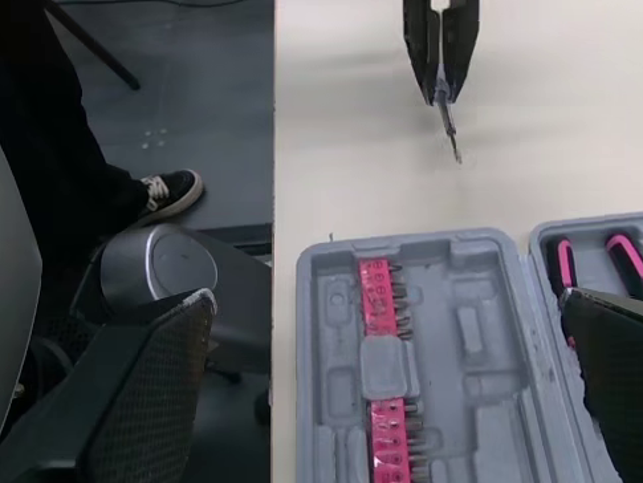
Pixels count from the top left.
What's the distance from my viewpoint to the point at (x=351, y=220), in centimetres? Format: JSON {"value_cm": 32.1}
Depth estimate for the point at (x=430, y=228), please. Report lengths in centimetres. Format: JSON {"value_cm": 30.7}
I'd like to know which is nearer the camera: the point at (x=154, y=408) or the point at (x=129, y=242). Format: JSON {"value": "point at (x=154, y=408)"}
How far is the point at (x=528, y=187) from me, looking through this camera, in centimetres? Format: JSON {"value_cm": 31.2}
